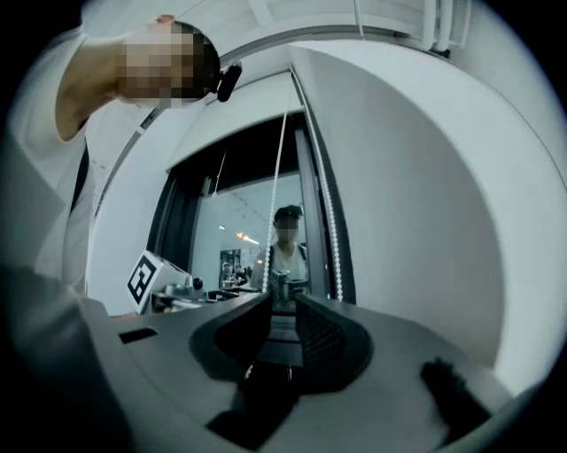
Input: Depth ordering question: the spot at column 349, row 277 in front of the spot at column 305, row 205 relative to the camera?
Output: Yes
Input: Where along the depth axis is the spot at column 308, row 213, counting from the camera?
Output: Around 0.319 meters
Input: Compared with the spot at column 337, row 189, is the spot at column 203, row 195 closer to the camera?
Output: No
